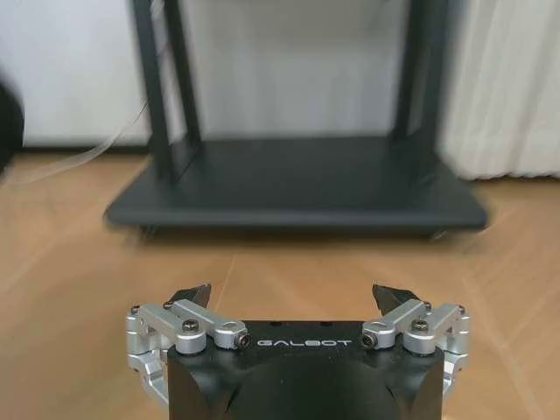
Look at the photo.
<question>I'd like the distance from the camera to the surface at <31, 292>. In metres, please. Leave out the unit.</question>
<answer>0.553</answer>
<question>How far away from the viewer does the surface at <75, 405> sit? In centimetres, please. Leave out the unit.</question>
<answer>38.6</answer>
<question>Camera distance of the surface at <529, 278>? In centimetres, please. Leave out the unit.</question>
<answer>52.3</answer>
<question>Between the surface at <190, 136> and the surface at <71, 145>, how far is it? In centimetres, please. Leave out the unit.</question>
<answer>46.7</answer>
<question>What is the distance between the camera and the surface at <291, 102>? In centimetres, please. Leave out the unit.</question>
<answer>89.4</answer>
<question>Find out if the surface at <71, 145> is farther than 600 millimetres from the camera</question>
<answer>Yes.</answer>
